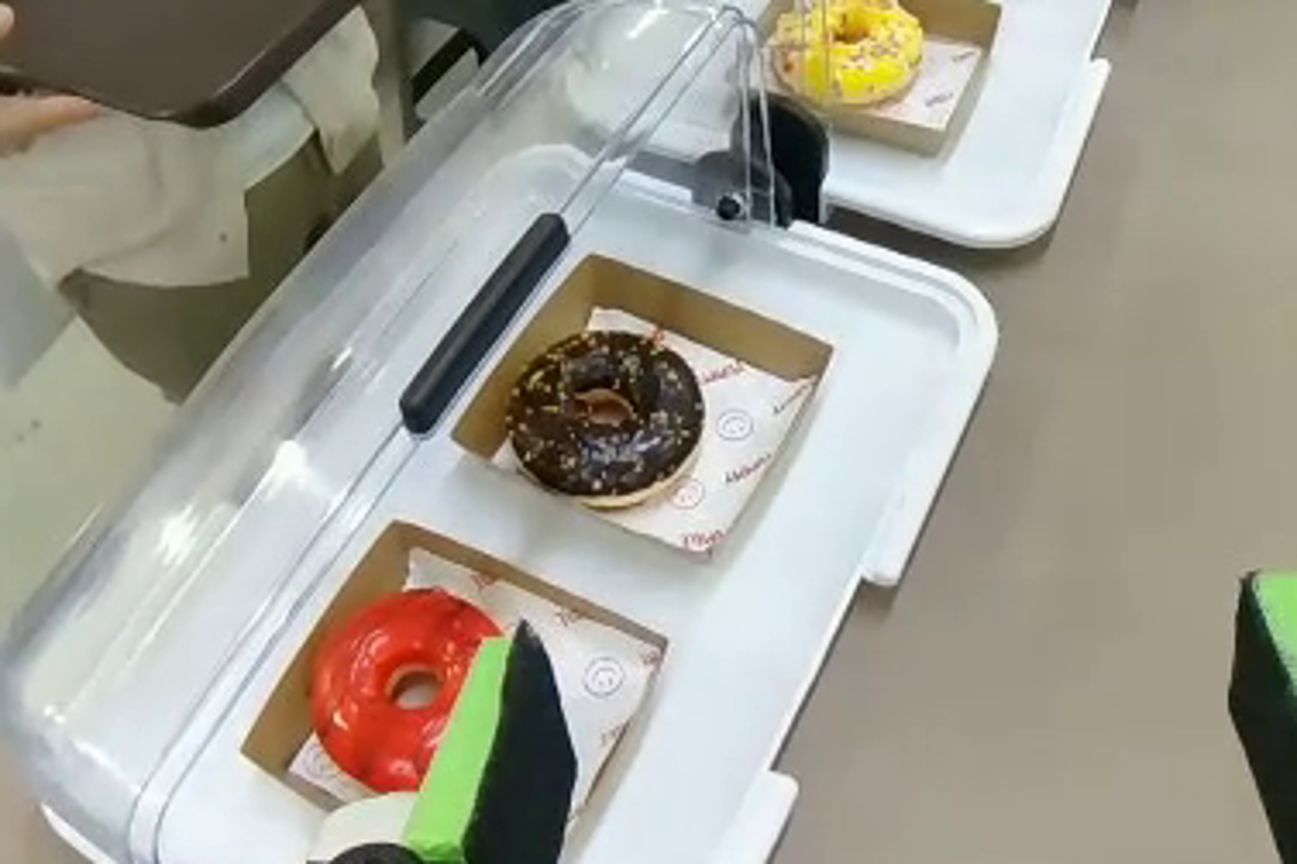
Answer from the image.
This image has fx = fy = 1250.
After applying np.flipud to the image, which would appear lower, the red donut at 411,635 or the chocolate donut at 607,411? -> the chocolate donut
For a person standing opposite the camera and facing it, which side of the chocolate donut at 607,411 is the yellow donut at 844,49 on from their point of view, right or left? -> left
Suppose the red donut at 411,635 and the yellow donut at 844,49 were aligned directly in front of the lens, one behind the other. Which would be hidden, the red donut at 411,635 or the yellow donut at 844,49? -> the yellow donut
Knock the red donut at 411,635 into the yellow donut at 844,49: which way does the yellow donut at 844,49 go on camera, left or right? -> right
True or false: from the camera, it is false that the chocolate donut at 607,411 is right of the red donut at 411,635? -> false
